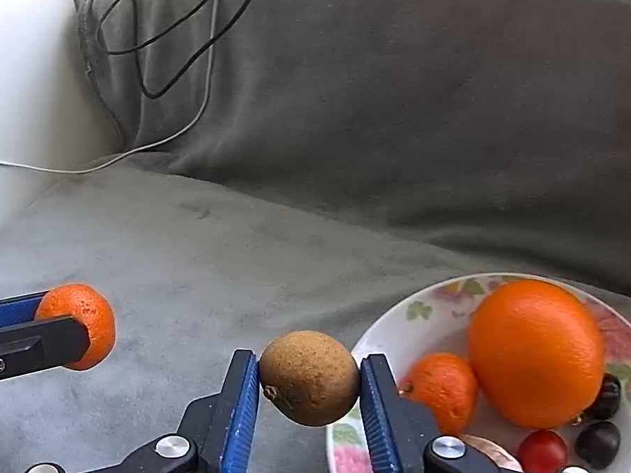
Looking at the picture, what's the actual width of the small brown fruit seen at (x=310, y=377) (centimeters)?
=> 2.9 centimeters
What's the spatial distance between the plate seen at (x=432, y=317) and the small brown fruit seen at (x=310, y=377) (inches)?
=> 5.2 inches
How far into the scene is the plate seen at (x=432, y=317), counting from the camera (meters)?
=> 0.226 meters
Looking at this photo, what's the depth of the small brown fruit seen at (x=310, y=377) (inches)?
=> 4.4 inches
